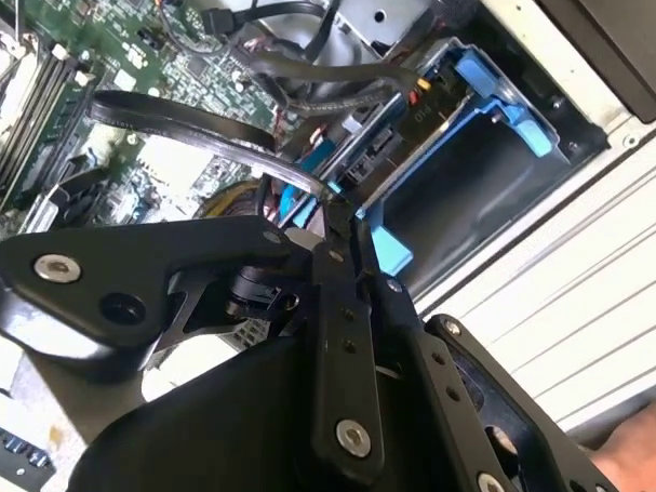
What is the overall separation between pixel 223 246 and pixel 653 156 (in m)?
0.15

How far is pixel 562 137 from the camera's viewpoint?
16.6 centimetres

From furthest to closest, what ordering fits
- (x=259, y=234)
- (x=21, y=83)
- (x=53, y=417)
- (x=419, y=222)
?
(x=21, y=83) > (x=419, y=222) > (x=259, y=234) > (x=53, y=417)

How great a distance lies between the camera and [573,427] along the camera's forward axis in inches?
16.71

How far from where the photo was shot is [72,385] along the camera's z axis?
0.209 feet

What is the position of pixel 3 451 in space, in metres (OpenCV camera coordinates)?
(-0.235, 0.149, 0.305)

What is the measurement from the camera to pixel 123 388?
6.8 cm

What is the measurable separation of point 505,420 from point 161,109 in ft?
0.46

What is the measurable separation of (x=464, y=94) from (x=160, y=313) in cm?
14.5

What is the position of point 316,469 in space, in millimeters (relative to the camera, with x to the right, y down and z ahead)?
(-2, 31, 59)

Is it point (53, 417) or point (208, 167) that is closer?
point (53, 417)

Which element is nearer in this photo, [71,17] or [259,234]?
[259,234]

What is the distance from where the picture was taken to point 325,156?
23.2 cm

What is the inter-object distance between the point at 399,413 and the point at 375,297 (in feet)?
0.13

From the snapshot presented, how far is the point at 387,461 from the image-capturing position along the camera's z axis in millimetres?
70

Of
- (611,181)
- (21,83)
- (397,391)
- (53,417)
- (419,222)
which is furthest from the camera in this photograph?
(21,83)

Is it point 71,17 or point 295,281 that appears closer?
point 295,281

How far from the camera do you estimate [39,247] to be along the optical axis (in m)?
0.07

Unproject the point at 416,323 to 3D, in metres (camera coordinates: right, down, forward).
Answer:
(0.022, 0.020, 0.108)

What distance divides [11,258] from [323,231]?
82mm

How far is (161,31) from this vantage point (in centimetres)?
29.3

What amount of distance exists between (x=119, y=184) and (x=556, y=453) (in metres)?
0.35

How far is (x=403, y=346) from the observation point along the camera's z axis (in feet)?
0.31
